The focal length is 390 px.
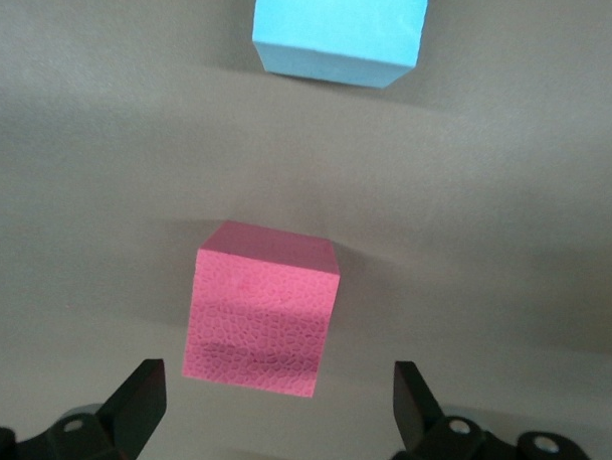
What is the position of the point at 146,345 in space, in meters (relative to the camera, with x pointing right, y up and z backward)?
(-0.095, -0.069, -0.229)

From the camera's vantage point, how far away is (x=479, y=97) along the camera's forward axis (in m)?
0.203

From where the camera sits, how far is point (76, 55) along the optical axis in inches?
7.66

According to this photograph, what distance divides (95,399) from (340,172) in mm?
201

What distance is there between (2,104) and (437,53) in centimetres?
22.4

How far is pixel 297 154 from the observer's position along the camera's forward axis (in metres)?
0.207

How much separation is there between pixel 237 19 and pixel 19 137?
12.9 cm

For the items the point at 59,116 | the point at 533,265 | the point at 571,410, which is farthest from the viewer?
the point at 571,410

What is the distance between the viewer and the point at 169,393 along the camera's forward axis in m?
0.236

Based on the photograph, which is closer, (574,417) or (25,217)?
(25,217)

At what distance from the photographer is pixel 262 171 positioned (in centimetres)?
20.9

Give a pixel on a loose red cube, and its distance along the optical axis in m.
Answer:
[260, 312], 0.162 m

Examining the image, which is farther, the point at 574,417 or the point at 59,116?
the point at 574,417

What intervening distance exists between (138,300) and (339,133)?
0.147 m

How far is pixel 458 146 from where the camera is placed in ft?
0.684

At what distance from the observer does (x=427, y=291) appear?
225 millimetres

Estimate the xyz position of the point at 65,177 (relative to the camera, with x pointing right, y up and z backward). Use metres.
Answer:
(-0.129, 0.028, -0.207)

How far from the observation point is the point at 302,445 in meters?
0.246
